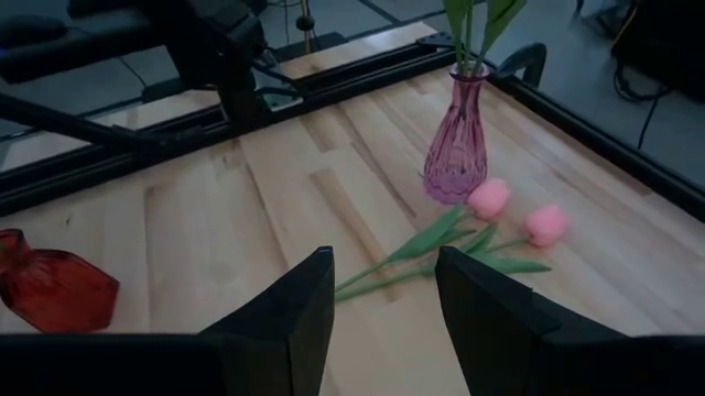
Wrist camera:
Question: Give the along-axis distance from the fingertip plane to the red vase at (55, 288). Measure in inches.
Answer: Approximately 6.1in

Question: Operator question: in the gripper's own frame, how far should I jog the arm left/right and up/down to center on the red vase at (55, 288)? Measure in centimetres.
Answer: Left: 26.6cm / down: 12.1cm

